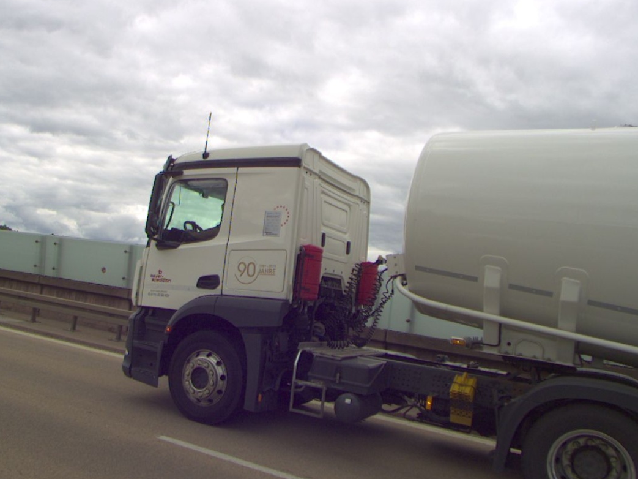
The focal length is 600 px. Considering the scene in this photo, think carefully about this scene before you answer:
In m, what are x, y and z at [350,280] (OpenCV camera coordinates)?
(0.30, 0.39, 6.08)

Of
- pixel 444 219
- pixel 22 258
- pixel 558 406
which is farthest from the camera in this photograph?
pixel 22 258

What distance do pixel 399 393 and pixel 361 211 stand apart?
208 centimetres

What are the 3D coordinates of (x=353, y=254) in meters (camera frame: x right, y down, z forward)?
(0.33, 0.14, 6.10)

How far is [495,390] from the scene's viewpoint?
5.88m

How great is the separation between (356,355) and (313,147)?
2118 millimetres

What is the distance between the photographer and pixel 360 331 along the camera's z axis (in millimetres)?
7534

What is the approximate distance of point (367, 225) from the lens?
7.05m

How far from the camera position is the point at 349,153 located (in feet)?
21.3

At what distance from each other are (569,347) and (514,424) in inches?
33.2

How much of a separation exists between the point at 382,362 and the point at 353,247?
3.97 feet

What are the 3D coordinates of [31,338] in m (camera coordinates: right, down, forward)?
(-5.58, 1.83, 11.06)

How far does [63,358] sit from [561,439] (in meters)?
7.53

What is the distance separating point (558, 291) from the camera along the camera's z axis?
5.45 metres

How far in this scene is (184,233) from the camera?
6.41m

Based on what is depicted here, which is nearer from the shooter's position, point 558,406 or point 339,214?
point 558,406

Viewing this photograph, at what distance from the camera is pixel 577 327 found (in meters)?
5.61

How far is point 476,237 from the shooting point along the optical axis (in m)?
5.76

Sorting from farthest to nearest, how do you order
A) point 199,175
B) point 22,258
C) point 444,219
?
point 22,258
point 199,175
point 444,219

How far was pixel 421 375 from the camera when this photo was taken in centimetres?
590

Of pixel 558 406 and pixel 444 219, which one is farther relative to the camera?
pixel 444 219

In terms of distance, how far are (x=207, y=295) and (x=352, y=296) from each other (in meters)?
1.63

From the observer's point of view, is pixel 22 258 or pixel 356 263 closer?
pixel 356 263
